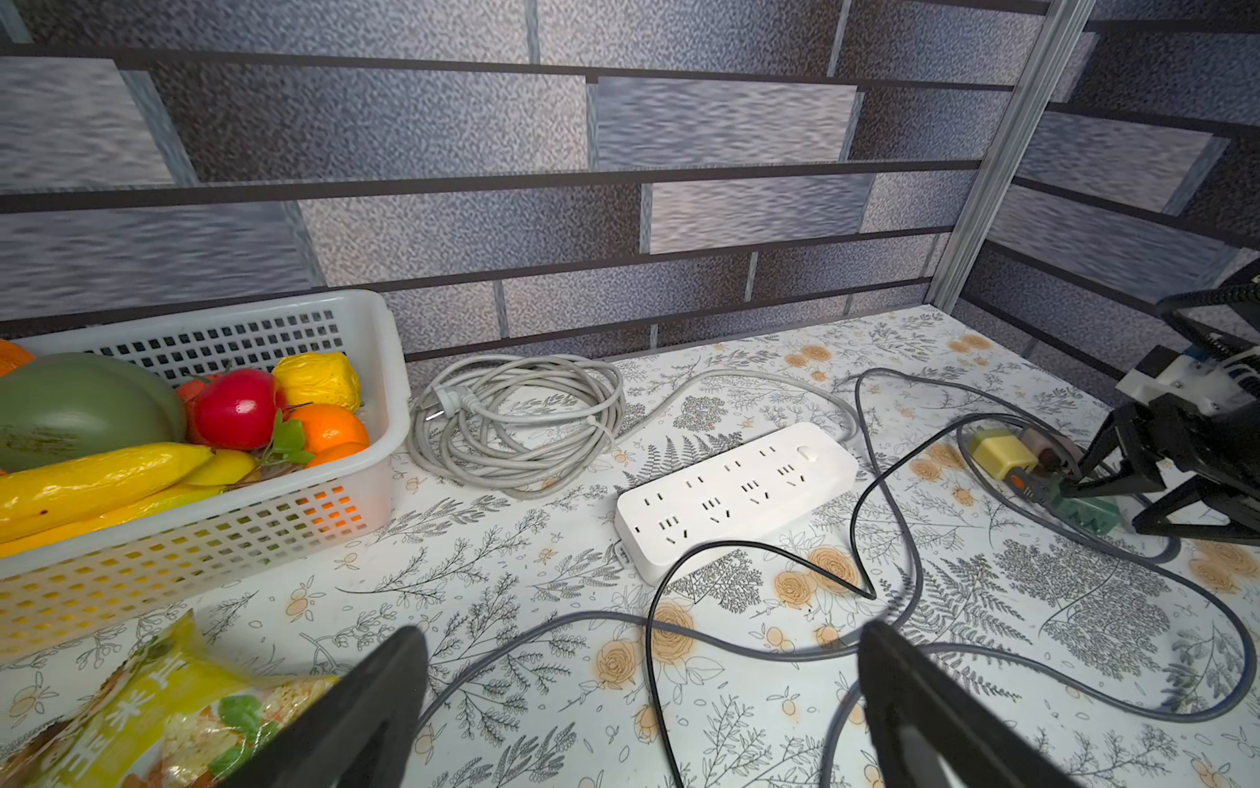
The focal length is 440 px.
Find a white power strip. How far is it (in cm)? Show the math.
Location: (741, 494)
Edge pixels: (718, 455), (755, 538)
Size in the image = √((755 - 718)² + (538 - 455)²) = 91 px
Physical size ≈ 7.7 cm
Distance = focal length × physical size / size in the image = 440 × 7.7 / 91 = 37.2 cm
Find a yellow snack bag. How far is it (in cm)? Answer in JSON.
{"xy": [177, 718], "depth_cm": 22.6}
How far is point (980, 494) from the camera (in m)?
0.434
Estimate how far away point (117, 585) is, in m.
0.271
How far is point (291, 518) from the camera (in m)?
0.303
